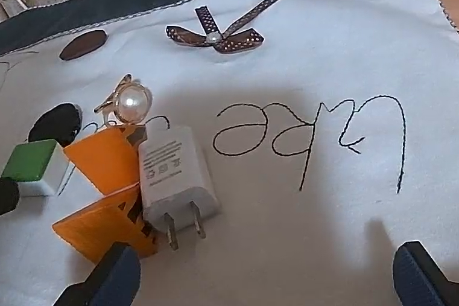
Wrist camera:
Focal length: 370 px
- Can the hand, opened 1 cm, get around the white plastic power adapter @ (174,176)?
a. Yes
b. No
- b
